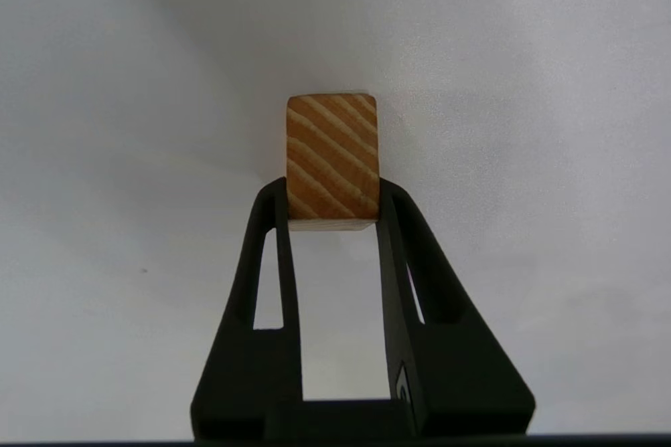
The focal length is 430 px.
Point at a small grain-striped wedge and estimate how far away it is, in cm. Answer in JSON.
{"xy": [331, 146], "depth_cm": 10.6}
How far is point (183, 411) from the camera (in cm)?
20.7
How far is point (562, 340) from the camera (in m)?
0.20
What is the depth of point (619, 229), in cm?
16.3
